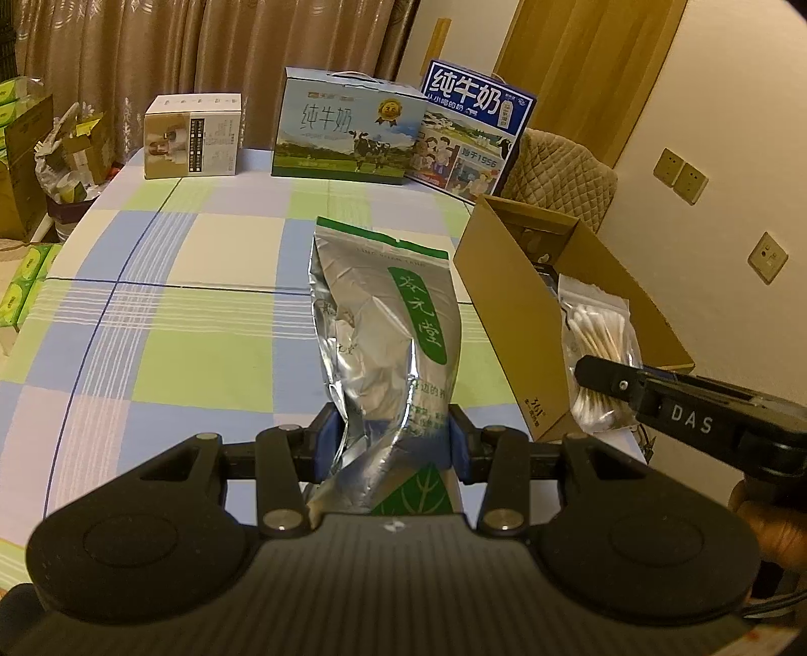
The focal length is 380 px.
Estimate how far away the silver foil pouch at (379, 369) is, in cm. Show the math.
Physical size ≈ 5.1 cm
Edge pixels: (323, 369), (456, 369)
Apparent size = 456 − 323 = 133 px
Depth = focal length × physical size / apparent size = 380 × 5.1 / 133 = 14.6 cm
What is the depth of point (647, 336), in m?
0.454
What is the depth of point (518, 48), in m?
0.657
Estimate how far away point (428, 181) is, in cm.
79.7
